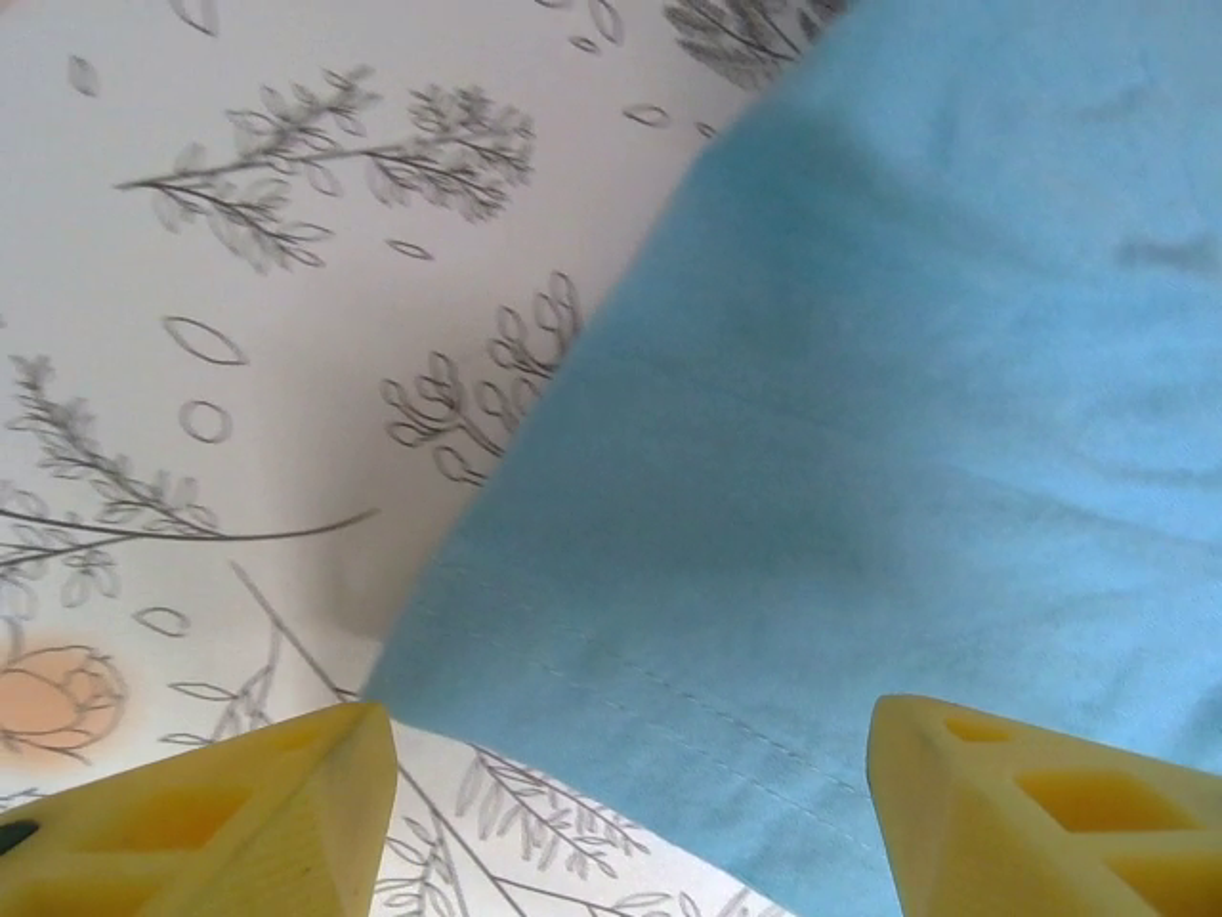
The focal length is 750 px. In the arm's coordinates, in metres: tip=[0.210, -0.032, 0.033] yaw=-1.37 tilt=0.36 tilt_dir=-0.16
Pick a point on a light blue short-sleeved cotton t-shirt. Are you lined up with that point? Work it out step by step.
Light blue short-sleeved cotton t-shirt: pixel (898, 438)
Spot straight below the gripper: (611, 665)
Offset right in the picture ≈ 0.045 m
Offset up in the picture ≈ 0.035 m
Picture right, in the arm's axes = (cos(yaw), sin(yaw)) = (cos(-1.37), sin(-1.37)) = (0.199, -0.980)
Picture up, in the arm's axes = (-sin(yaw), cos(yaw)) = (0.980, 0.199)
Move = offset right × picture right + offset up × picture up = 0.045 × (0.199, -0.980) + 0.035 × (0.980, 0.199) = (0.043, -0.037) m
Target = tip + move = (0.210, -0.032) + (0.043, -0.037) = (0.253, -0.069) m
Length of the move = √(0.043² + (-0.037)²) = 0.057 m
Lined up (within 0.02 m)? 0.057 ≥ 0.02, so no
